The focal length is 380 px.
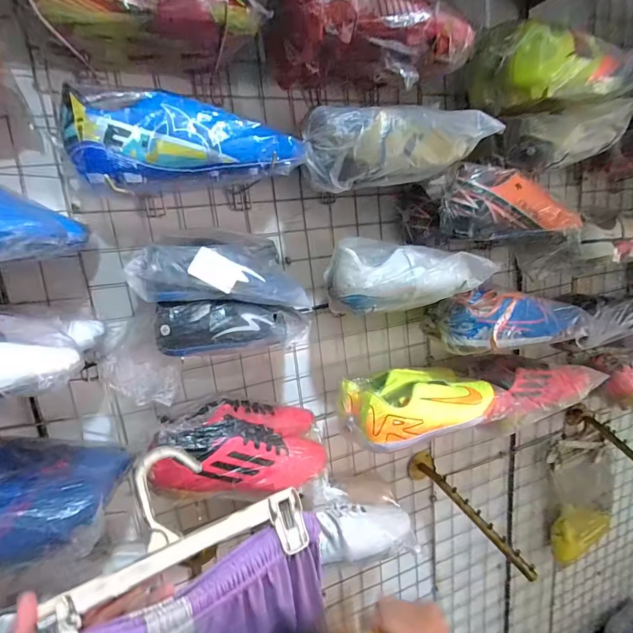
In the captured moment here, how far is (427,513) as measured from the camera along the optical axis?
908 mm

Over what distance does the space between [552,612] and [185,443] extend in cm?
135.3

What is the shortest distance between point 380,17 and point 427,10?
0.062 meters

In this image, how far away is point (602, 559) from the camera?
1.197m

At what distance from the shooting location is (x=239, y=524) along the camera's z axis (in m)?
0.389

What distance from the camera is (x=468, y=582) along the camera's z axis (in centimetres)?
99.3

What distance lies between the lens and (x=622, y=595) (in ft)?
4.171

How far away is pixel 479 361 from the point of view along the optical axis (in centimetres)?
74.6

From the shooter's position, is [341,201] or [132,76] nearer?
[132,76]

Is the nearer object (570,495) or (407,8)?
(407,8)

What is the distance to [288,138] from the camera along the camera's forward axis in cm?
46.3

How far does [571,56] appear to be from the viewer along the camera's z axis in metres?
0.551

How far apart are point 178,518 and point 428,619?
46.4 centimetres

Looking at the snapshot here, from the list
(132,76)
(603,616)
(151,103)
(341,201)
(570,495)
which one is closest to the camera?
(151,103)

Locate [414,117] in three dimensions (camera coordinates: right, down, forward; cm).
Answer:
(13.5, -27.1, 52.1)

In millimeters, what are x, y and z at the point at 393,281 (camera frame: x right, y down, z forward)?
(113, -51, 557)

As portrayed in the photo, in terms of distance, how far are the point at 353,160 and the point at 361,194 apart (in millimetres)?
197

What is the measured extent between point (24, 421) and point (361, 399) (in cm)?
50.4

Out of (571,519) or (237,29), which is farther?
(571,519)

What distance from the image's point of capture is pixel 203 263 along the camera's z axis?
0.479 metres

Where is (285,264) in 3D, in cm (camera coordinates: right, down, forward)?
(-5.3, -9.1, 67.3)

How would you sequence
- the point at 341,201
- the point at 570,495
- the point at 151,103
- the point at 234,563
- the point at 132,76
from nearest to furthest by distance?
the point at 234,563 → the point at 151,103 → the point at 132,76 → the point at 341,201 → the point at 570,495

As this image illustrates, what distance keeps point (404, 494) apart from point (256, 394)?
44.0 cm
